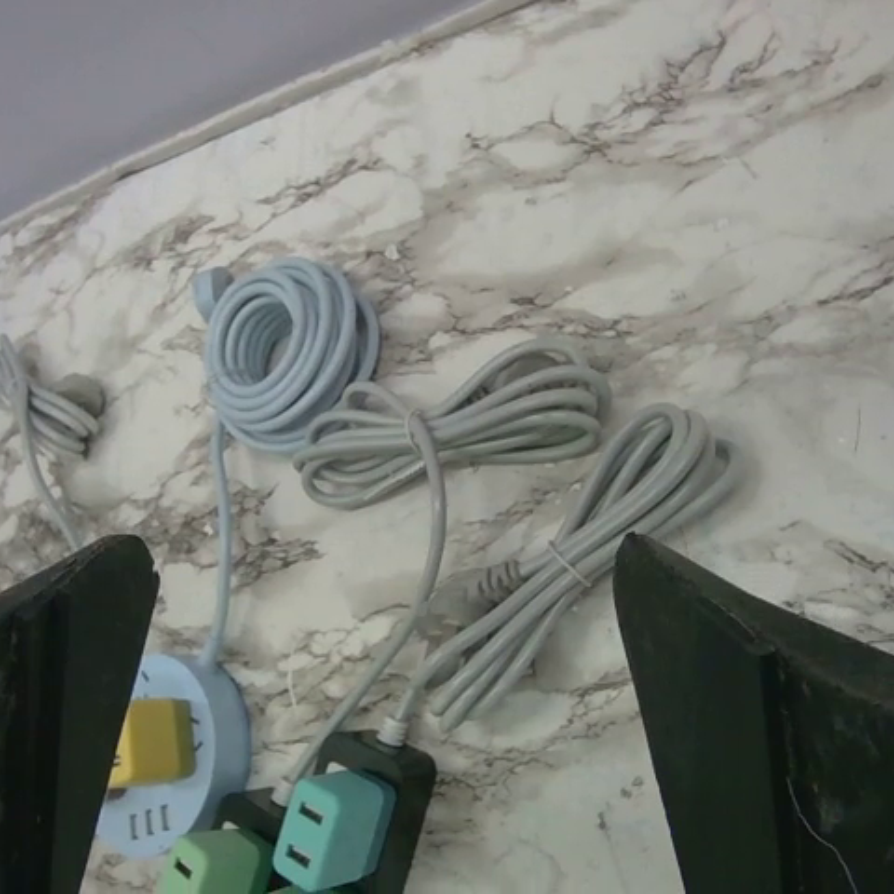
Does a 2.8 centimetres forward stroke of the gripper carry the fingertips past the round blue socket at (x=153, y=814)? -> No.
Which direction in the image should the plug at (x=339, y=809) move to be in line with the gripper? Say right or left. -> Right.
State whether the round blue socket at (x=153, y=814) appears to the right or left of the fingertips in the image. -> Left.
